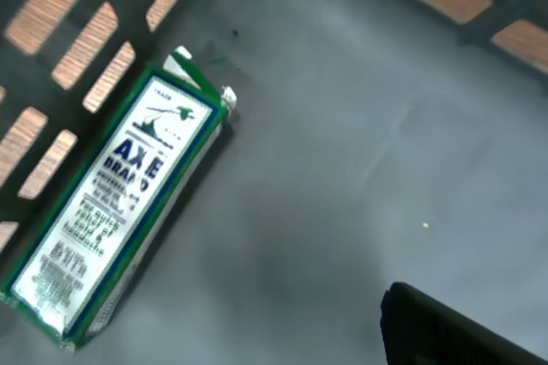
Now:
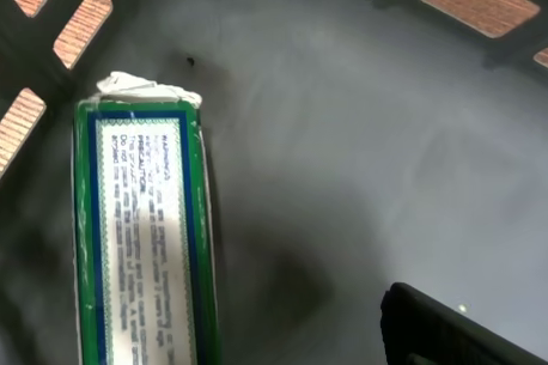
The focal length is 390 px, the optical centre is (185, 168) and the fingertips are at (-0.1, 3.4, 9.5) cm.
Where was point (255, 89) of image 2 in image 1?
[279, 57]
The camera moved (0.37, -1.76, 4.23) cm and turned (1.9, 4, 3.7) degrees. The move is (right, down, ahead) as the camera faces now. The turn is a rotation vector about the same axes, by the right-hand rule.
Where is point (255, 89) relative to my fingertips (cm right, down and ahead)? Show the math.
In image 1: (279, 57)
Lens distortion: small
Without the rotation = (279, 57) rotated by (-1.9, -4, -3.7) degrees = (243, 67)
Parallax in y = 67 - 89 = -22 px
Pixels from centre = 67 - 168 = -101 px
Depth = (focal length * move down - pixels from centre * move ahead) / parallax = (390 * (-1.76) - (-101) * 4.23) / (-22) = (-686.4 - (-427.23)) / (-22) = -259.17 / (-22) = 11.8 cm
Right of the camera = (x - centre x) * depth / focal length = (255 - 185) * 11.8 / 390 = 2.1 cm
Down from the camera = (y - centre y) * depth / focal length = (89 - 168) * 11.8 / 390 = -2.4 cm
Offset = (right, down, depth) - fingertips = (2.1, -2.4, 11.8) - (-0.1, 3.4, 9.5) = (2.2, -5.8, 2.3) cm
Would the fingertips close on that exact spot? no
